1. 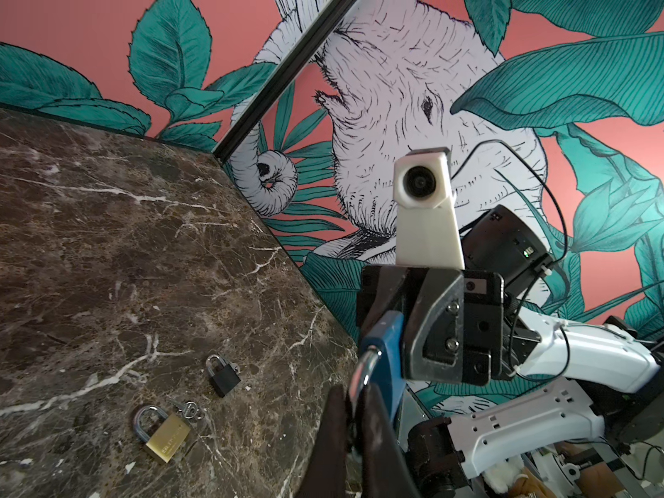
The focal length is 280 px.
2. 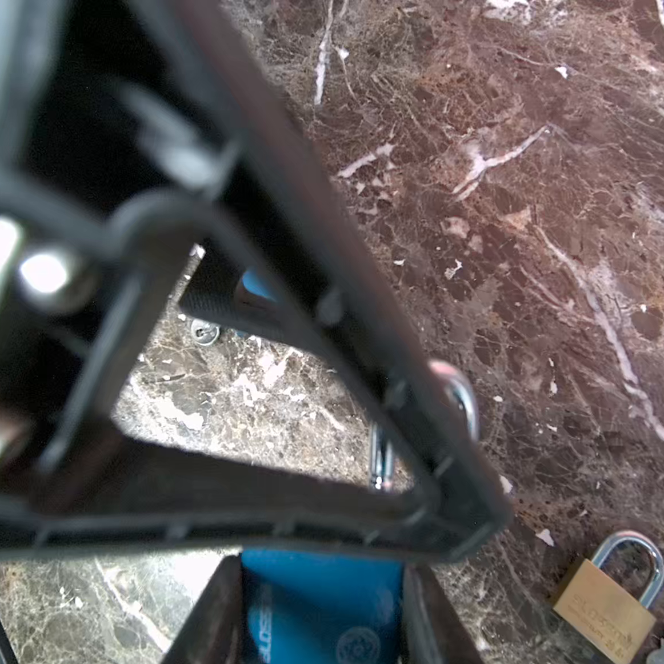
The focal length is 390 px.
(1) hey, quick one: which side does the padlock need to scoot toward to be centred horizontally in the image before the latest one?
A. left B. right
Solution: B
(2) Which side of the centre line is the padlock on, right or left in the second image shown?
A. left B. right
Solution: B
